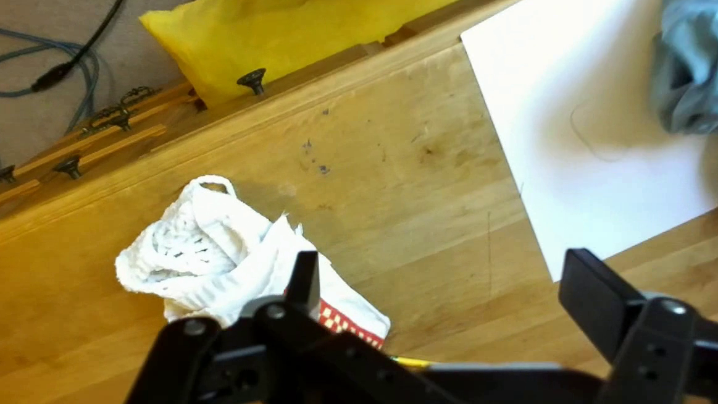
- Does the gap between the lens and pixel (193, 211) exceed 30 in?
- No.
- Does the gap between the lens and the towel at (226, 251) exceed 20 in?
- No.
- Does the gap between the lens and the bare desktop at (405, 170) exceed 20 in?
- No.
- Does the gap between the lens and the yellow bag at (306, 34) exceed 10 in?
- Yes.
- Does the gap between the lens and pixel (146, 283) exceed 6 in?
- Yes.
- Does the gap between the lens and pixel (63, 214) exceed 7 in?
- Yes.
